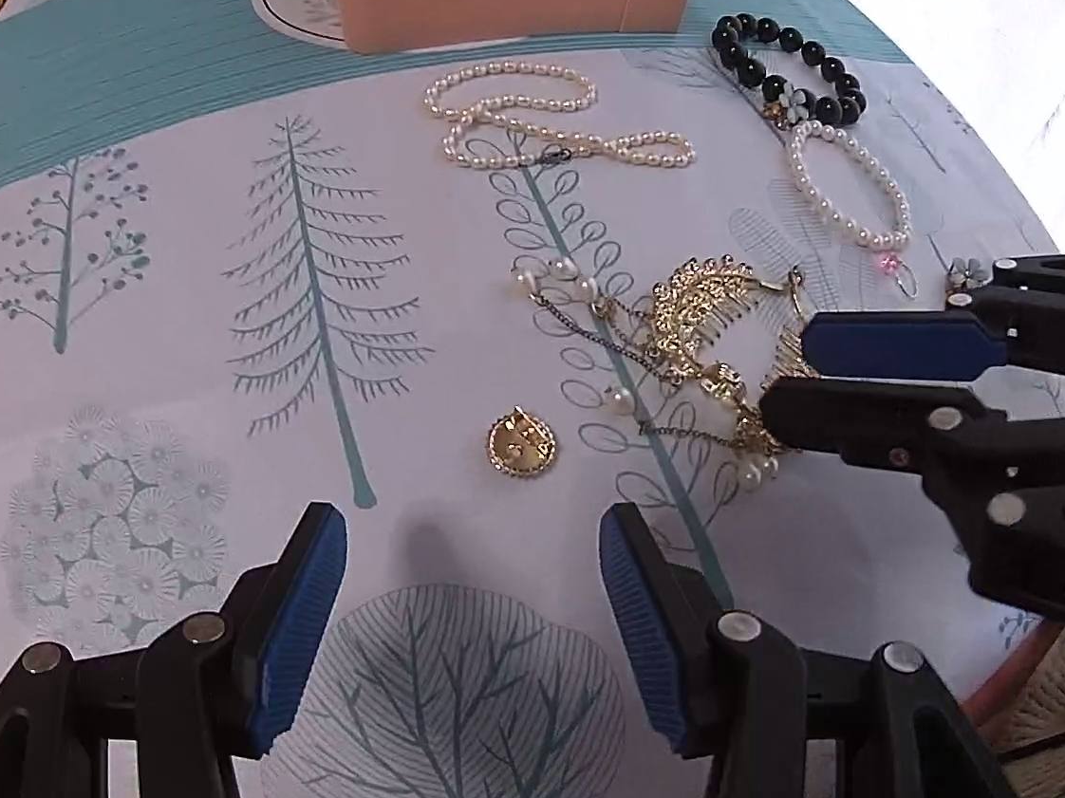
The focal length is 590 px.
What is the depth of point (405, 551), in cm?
15.1
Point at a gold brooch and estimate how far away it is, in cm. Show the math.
Location: (524, 443)
Opposite edges: (496, 421), (545, 470)
Apparent size = √((545 − 496)² + (470 − 421)²) = 69 px
True size ≈ 2.0 cm
Distance = focal length × true size / apparent size = 590 × 2.0 / 69 = 17.1 cm
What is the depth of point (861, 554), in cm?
15.1
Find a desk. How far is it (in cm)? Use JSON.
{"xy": [130, 291], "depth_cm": 18.3}
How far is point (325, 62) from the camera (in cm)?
24.2
